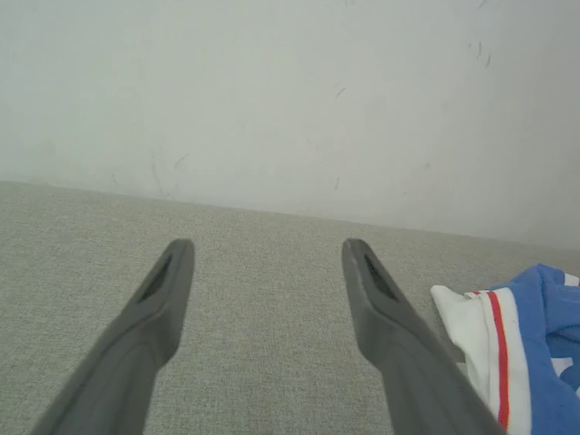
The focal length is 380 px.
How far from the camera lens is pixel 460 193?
0.583m

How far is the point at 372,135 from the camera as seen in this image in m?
0.522

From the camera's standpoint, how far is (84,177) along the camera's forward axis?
0.525 meters

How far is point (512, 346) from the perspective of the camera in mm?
226

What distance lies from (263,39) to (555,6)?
14.17 inches

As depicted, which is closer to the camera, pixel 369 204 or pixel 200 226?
pixel 200 226

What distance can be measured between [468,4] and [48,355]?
0.532m

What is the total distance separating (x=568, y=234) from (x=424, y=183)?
28.7 centimetres

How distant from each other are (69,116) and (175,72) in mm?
153

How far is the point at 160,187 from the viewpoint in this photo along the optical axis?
54.2 centimetres

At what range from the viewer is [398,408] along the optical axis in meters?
0.072

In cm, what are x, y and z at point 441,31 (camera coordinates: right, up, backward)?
(18.5, 22.7, -45.5)

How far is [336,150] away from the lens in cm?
53.0

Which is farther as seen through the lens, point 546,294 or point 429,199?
point 429,199

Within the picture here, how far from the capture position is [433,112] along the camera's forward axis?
0.511m

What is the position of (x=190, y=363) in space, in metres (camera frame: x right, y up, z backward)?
(-0.057, -0.084, -0.224)

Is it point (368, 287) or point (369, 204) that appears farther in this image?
point (369, 204)

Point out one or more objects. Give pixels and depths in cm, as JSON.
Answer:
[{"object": "garment", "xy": [577, 382], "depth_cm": 21.9}]
